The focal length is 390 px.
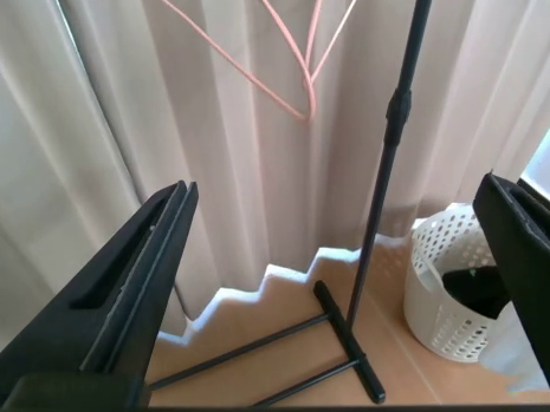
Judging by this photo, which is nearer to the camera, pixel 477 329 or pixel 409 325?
pixel 477 329

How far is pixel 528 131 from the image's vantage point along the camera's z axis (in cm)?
128.7

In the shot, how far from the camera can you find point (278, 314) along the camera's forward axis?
1259 mm

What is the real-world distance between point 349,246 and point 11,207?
0.984 meters

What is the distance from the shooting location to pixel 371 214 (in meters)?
0.760

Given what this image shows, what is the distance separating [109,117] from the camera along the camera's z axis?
2.282 ft

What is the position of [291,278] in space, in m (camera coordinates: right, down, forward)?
(0.059, 0.251, 1.353)

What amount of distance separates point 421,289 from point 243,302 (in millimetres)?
587

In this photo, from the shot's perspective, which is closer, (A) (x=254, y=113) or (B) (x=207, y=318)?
(A) (x=254, y=113)

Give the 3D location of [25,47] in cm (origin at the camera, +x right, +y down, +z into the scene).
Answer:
(-35.9, -23.0, 58.9)

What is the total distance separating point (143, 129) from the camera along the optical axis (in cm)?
74.3

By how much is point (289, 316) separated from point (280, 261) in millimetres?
182

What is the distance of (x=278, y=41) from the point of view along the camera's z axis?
74.3cm

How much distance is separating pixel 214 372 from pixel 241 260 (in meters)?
0.336

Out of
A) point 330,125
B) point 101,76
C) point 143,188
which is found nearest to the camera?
point 101,76

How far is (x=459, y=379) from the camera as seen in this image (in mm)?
1073

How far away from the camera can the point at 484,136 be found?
120.2 cm

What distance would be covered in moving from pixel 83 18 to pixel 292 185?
23.39 inches

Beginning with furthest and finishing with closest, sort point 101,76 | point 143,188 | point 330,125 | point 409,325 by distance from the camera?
point 409,325
point 330,125
point 143,188
point 101,76

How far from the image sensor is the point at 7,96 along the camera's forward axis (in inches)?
24.86

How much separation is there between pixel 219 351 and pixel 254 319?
145mm

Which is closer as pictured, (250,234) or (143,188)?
(143,188)

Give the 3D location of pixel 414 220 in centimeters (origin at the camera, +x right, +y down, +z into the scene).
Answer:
(51.2, 5.1, 138.4)
